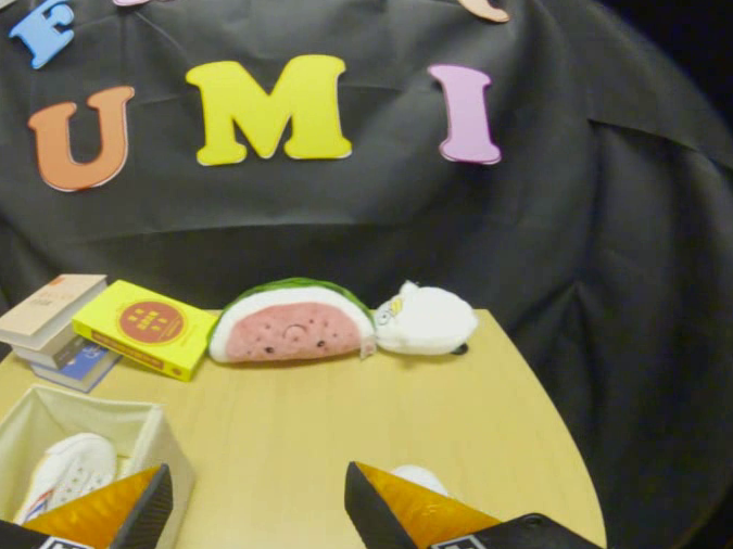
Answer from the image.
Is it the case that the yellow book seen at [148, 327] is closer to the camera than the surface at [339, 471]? No.
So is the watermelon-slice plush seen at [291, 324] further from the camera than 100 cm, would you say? No.
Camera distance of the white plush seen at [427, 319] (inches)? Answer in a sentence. The white plush seen at [427, 319] sits 24.0 in from the camera.
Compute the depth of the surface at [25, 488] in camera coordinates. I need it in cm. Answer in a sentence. The surface at [25, 488] sits 17.7 cm from the camera.
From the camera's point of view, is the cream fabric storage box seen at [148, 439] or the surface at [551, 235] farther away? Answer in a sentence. Of the surface at [551, 235] and the cream fabric storage box seen at [148, 439], the one with the larger depth is the surface at [551, 235].
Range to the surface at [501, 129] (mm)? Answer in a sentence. The distance between the lens and the surface at [501, 129] is 794 mm.
